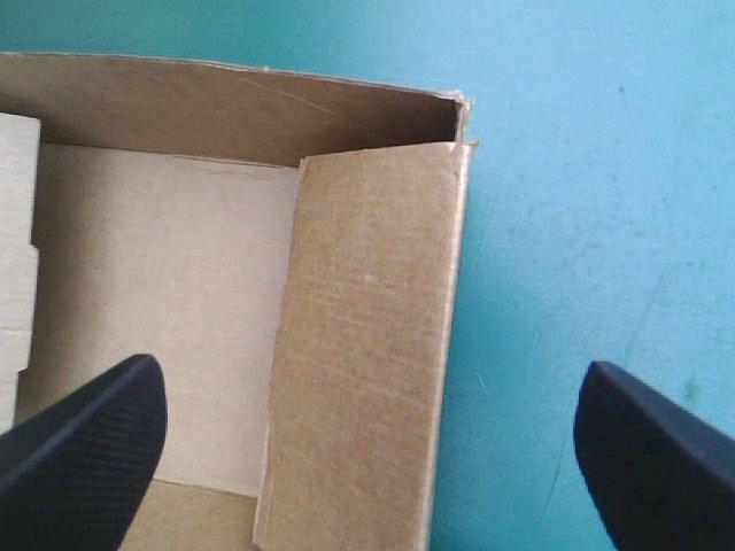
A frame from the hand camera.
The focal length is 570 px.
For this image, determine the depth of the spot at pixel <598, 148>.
Approx. 28 cm
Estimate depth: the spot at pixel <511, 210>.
Approx. 28 cm
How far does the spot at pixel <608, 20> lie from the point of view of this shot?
Approx. 28 cm
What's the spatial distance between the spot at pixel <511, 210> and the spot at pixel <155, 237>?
Approx. 19 cm
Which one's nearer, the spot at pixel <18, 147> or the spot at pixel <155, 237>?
The spot at pixel <18, 147>
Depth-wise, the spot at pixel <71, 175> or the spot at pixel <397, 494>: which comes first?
The spot at pixel <397, 494>
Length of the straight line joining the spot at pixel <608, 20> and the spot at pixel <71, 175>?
Approx. 30 cm
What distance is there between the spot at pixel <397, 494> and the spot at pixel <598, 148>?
Approx. 19 cm
